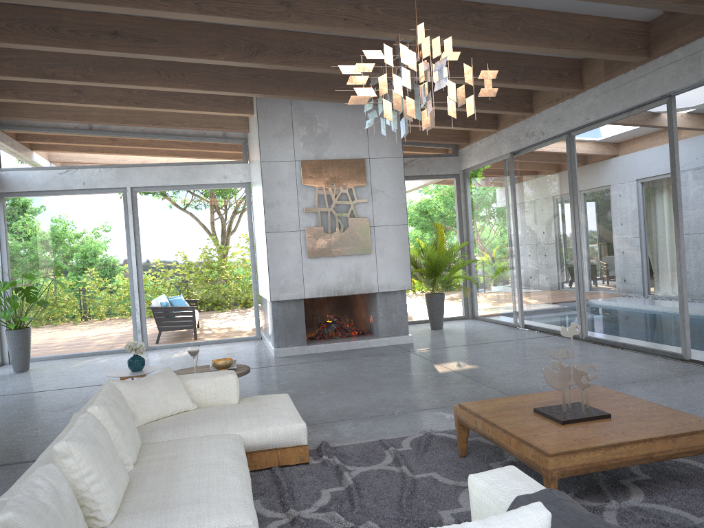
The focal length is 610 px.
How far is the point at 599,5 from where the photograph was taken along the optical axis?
591 cm

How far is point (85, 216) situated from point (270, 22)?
19.1 ft

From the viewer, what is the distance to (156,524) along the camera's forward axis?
8.06ft

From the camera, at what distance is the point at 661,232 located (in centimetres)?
655

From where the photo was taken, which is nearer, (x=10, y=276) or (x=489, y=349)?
(x=489, y=349)

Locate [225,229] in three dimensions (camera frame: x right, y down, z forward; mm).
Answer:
(-2147, -588, 10318)

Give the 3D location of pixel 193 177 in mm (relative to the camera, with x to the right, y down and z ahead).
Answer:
(-2636, -1447, 10142)

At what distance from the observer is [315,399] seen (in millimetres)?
5734

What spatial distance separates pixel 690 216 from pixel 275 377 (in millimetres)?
8836

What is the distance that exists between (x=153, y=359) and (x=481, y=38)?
20.5 feet

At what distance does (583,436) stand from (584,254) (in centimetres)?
533

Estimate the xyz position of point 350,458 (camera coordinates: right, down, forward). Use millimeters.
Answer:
(-7, 1262, 3948)

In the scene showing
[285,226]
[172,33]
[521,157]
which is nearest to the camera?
[172,33]

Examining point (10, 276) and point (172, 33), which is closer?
point (172, 33)

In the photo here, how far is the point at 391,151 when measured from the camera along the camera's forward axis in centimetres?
874

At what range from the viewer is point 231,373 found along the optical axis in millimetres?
4555

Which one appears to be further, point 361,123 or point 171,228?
point 171,228

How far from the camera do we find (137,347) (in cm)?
480

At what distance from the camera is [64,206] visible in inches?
384

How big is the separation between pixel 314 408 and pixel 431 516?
2488 millimetres

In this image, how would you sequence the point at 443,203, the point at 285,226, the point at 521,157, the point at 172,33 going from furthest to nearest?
1. the point at 443,203
2. the point at 521,157
3. the point at 285,226
4. the point at 172,33

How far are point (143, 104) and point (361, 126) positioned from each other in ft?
9.98

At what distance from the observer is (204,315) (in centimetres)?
1024
